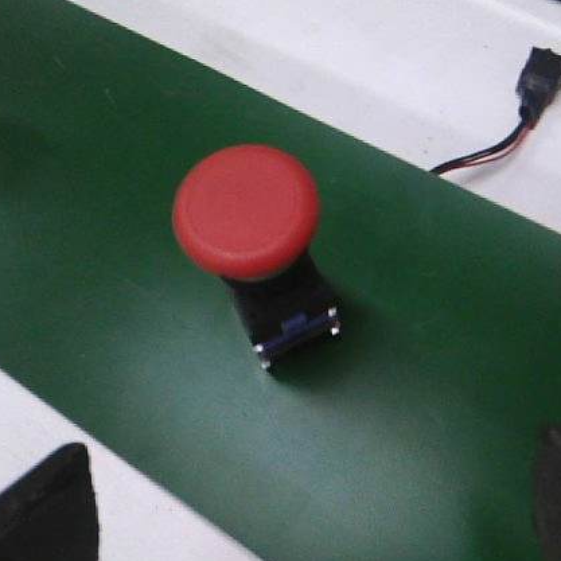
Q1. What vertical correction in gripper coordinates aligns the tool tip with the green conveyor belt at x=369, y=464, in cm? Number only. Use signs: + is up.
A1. -5.0

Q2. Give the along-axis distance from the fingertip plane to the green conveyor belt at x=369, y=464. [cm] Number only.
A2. 8.1

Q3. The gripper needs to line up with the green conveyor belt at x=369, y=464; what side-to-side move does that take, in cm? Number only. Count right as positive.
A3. +1.6

